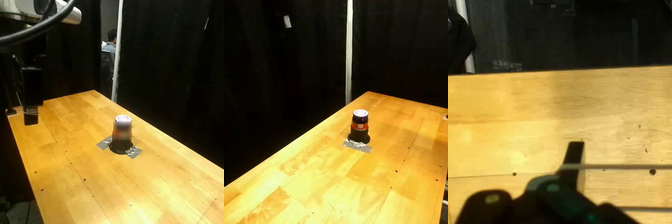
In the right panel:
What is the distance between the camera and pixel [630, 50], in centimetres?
Approximately 121.5 centimetres.
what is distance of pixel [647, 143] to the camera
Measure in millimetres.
Approximately 464 millimetres.
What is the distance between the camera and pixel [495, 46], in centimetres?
Approximately 128.4 centimetres.
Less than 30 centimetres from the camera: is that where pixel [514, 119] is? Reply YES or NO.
NO.
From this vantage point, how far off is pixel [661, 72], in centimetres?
Approximately 44.0 centimetres.
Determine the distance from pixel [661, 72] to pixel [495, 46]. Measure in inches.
Approximately 36.9 inches.
